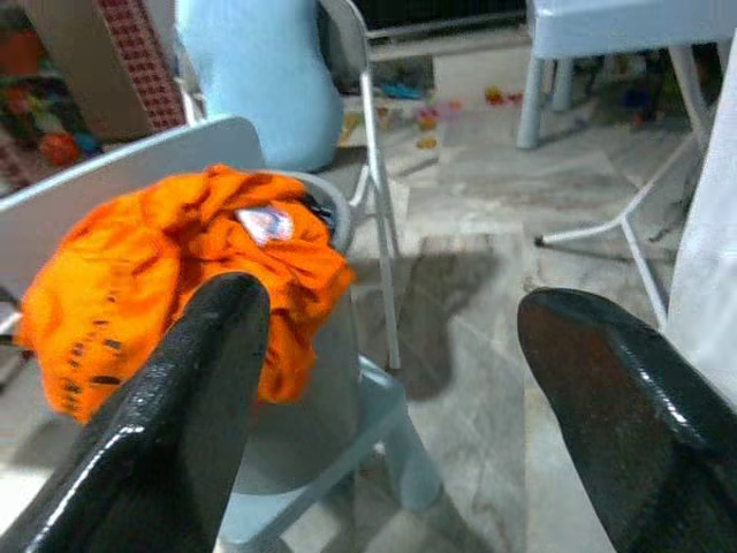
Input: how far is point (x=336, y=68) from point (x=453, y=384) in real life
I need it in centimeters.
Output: 71.9
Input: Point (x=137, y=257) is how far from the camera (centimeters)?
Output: 40.2
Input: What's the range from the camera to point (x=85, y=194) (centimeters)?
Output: 57.1
